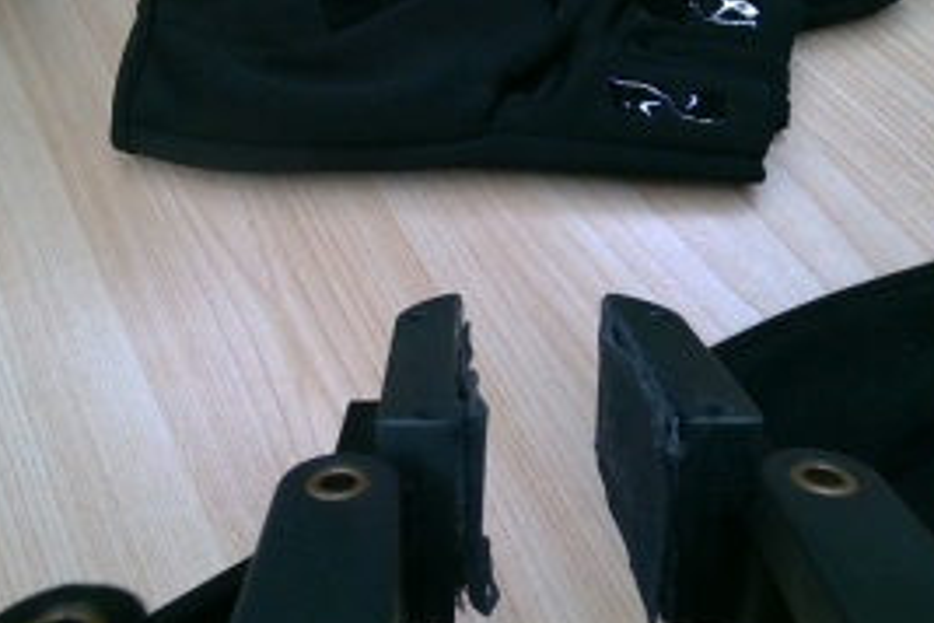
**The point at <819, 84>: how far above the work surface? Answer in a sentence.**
Its height is 0.0cm.

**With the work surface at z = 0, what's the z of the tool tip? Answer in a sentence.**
The tips are 6.8cm up.

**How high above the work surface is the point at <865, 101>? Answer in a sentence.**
Its height is 0.0cm.

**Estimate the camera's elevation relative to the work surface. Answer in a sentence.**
The camera is at 17.4cm.

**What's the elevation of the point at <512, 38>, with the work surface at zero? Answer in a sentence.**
It's 1.5cm up.

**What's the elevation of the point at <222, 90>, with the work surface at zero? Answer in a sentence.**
It's 1.5cm up.

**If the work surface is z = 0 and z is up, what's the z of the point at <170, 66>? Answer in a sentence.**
It's 1.5cm up.

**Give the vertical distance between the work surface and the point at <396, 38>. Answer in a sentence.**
It's 1.6cm up.

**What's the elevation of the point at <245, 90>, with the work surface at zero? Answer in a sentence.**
It's 1.6cm up.

